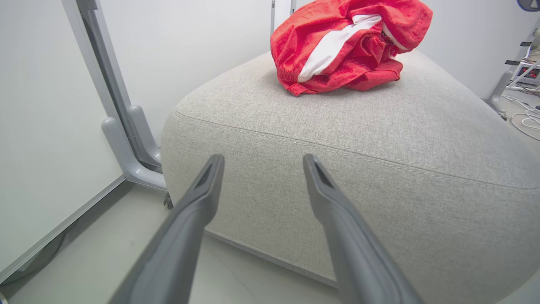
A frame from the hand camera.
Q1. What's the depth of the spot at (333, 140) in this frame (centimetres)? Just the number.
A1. 24.2

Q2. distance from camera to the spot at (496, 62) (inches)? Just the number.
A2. 38.8

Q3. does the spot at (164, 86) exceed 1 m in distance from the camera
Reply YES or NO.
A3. NO

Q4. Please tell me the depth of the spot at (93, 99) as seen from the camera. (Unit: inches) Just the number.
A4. 17.6

